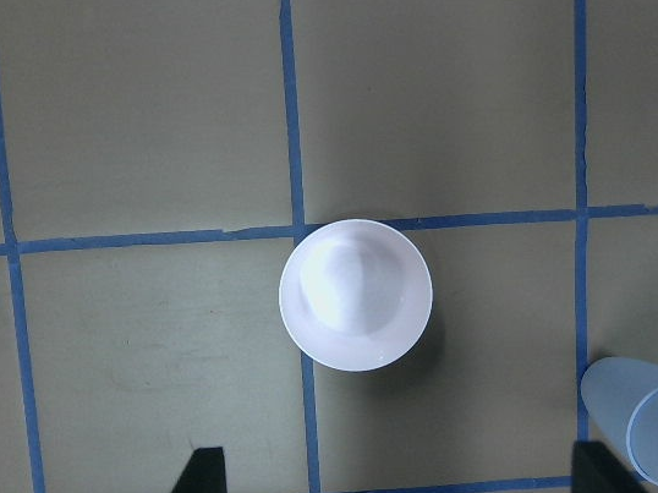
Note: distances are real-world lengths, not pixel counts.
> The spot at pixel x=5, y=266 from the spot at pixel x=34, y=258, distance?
about 2.6 centimetres
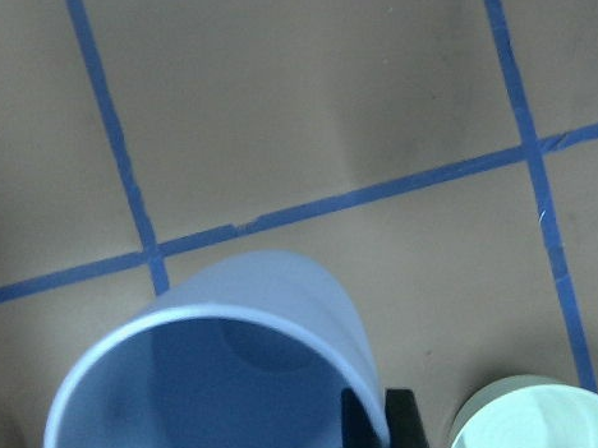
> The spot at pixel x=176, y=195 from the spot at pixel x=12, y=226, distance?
about 10.6 centimetres
